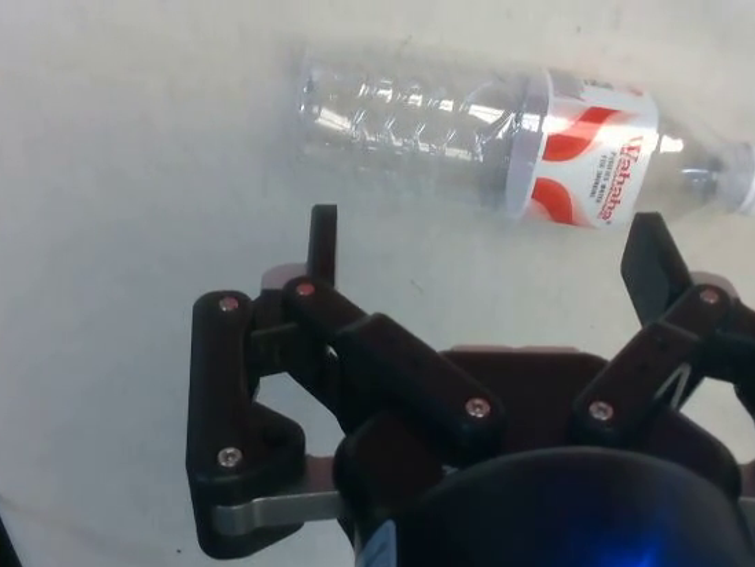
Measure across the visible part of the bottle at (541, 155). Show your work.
Actual span ≈ 6.5 cm
Endpoints: (534, 218), (551, 70)
Span in the image = √((551 − 534)² + (218 − 70)²) = 149 px
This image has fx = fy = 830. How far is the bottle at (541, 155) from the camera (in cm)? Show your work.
Depth = focal length × actual span / span in the image = 830 × 6.5 / 149 = 36.2 cm
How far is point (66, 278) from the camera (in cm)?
47.7
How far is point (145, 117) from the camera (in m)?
0.423
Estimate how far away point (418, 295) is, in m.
0.476
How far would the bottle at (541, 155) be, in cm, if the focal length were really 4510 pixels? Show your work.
Depth = focal length × actual span / span in the image = 4510 × 6.5 / 149 = 196.7 cm
